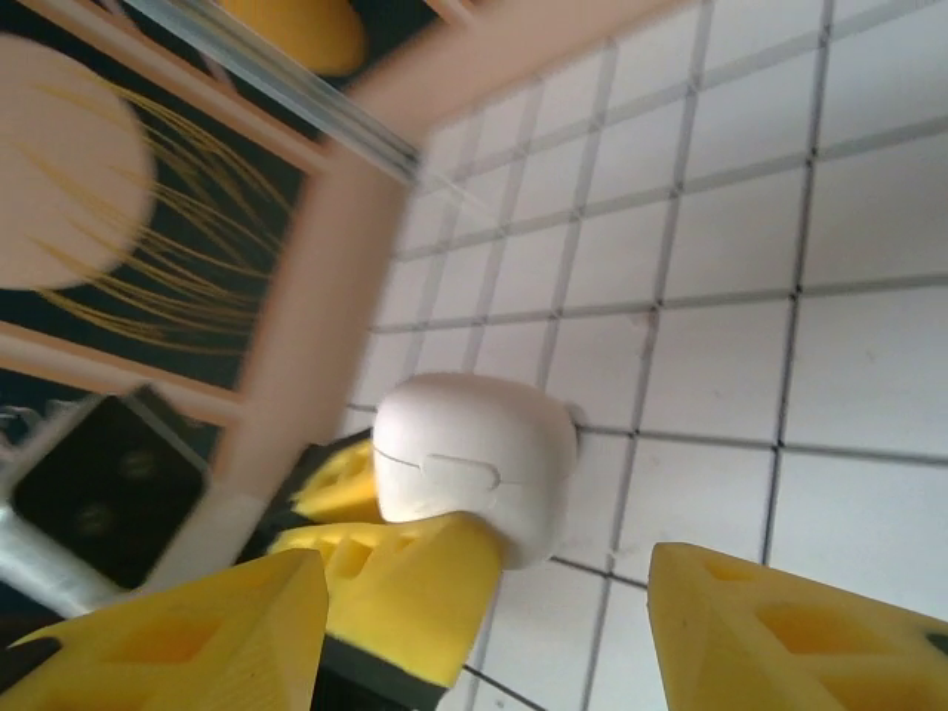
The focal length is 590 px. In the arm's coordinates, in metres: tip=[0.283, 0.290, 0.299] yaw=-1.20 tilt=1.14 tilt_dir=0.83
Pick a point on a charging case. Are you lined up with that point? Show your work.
Charging case: at (482, 445)
Going straight down, the gripper lands at: (916, 633)
Offset right in the picture: about -0.009 m
Offset up in the picture: about 0.027 m
Picture right, in the arm's axes = (cos(yaw), sin(yaw)) = (cos(-1.20), sin(-1.20)) = (0.362, -0.932)
Picture up, in the arm's axes = (-sin(yaw), cos(yaw)) = (0.932, 0.362)
Move = offset right * picture right + offset up * picture up = -0.009 * (0.362, -0.932) + 0.027 * (0.932, 0.362) = (0.022, 0.018) m
New position = tip + move = (0.283, 0.290) + (0.022, 0.018) = (0.305, 0.308) m
Length of the move = sqrt(0.022^2 + 0.018^2) = 0.028 m
Lined up (within 0.02 m)? 0.028 >= 0.02, so no
